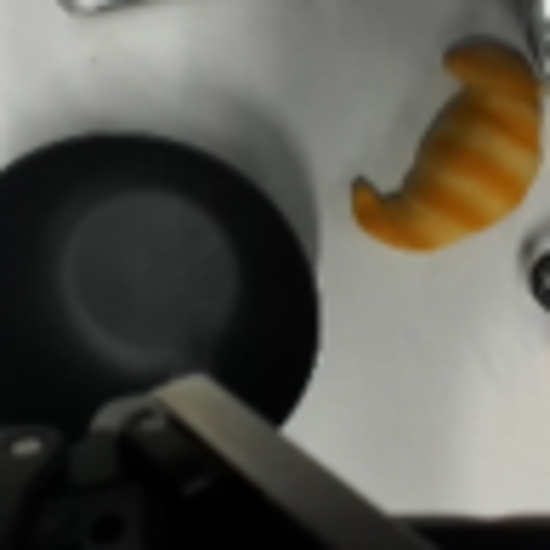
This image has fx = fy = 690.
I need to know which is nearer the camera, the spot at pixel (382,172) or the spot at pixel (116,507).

spot at pixel (116,507)

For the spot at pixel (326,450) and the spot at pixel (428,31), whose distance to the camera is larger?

spot at pixel (326,450)

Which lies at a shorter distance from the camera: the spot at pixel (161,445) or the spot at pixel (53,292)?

spot at pixel (161,445)

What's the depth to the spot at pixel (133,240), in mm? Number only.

361

